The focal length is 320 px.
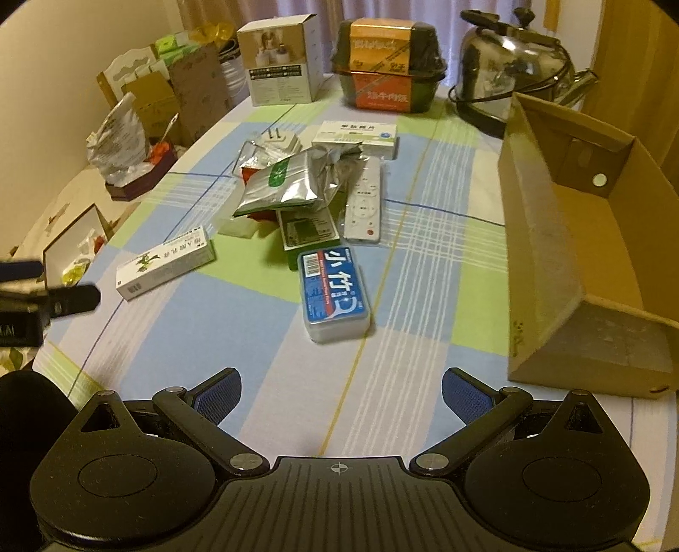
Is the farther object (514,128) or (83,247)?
(83,247)

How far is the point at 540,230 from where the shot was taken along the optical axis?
0.717ft

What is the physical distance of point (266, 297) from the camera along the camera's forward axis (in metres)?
0.31

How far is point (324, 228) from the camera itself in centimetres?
31.9

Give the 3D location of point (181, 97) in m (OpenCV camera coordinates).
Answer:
(-0.605, -0.759, 0.941)

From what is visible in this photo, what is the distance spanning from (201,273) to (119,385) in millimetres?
158

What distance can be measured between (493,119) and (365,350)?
44.5 centimetres

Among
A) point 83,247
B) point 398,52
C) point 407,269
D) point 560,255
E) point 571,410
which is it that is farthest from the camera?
point 83,247

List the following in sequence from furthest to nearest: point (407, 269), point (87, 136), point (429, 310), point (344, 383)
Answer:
1. point (87, 136)
2. point (407, 269)
3. point (429, 310)
4. point (344, 383)

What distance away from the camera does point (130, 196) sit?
0.90 meters

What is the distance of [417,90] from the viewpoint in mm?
454

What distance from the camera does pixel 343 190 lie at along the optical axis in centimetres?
38.4

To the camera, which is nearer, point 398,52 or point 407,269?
point 407,269

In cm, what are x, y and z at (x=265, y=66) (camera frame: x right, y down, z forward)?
(-14.3, -44.4, 49.2)

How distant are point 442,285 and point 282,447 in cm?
21.1

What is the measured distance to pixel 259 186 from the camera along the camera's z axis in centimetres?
29.1

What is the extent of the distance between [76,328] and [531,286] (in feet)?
1.67

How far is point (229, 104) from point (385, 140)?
4.181 ft

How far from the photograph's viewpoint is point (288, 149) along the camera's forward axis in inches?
16.88

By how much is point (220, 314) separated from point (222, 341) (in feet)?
0.10

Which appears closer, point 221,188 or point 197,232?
point 197,232

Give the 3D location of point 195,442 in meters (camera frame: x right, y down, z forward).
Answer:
(-0.033, 0.034, 0.063)

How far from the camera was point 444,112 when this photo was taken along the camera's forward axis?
0.51m
